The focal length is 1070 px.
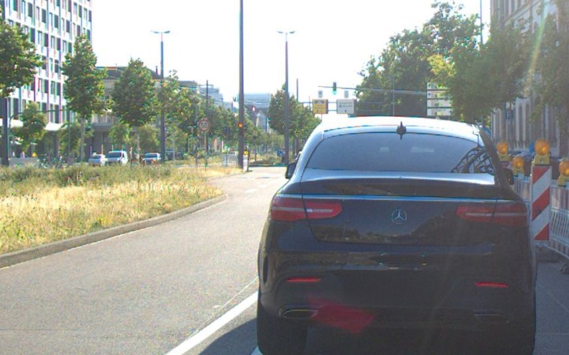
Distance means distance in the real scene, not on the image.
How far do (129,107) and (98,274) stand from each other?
126ft

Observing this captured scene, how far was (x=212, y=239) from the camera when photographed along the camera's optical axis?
58.9 ft

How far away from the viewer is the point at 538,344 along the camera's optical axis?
24.8 feet

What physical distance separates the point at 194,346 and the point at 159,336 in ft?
2.18

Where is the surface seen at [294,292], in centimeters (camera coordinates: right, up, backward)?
(7, -72, -706)

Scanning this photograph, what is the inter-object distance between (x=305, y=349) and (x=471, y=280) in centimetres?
143

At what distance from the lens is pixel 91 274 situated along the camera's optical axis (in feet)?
43.1

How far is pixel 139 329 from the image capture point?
9.11m

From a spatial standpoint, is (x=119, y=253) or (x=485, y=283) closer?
(x=485, y=283)

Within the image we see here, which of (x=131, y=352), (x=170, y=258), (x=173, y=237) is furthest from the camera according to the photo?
(x=173, y=237)

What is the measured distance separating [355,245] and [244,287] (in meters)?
4.68

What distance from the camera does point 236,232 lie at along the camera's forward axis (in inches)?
768

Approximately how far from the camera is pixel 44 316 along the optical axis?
9843 mm

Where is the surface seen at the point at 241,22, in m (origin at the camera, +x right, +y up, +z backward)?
(-2.91, 10.11, -74.21)

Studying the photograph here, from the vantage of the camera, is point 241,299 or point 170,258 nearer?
point 241,299

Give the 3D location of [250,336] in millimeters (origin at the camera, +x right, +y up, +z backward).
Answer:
(-268, -1226, -8819)

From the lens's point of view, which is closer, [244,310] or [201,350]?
[201,350]

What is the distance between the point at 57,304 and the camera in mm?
10557

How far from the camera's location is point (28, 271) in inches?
521

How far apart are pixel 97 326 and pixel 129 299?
1.46 meters

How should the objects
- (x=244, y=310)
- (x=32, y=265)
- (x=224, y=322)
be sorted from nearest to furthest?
(x=224, y=322)
(x=244, y=310)
(x=32, y=265)

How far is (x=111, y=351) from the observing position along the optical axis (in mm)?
8224

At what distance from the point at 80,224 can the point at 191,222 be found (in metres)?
3.41
